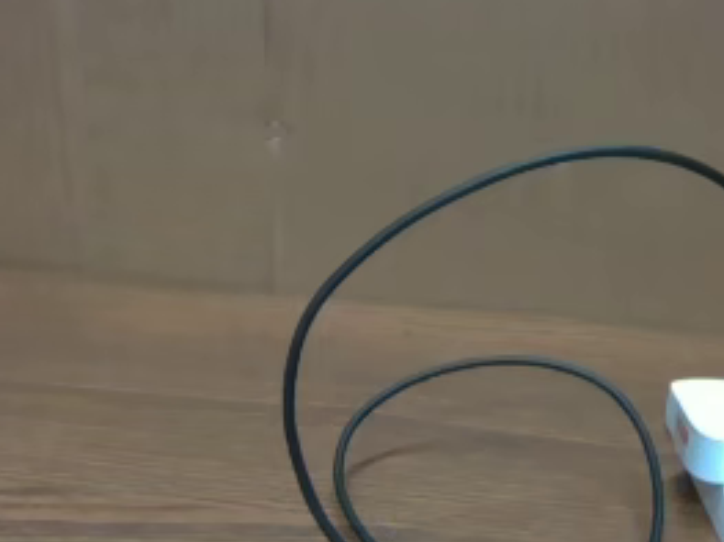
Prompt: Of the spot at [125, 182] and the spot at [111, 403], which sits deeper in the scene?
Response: the spot at [125, 182]

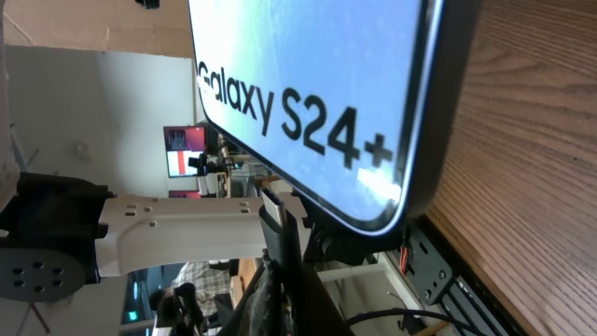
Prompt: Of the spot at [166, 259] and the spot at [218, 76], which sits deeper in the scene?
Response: the spot at [166, 259]

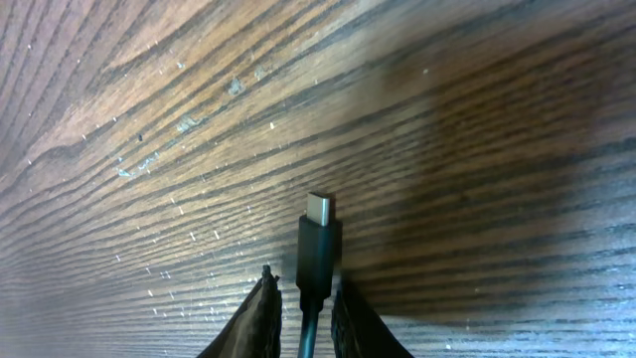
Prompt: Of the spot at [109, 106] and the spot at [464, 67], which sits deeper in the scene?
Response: the spot at [109, 106]

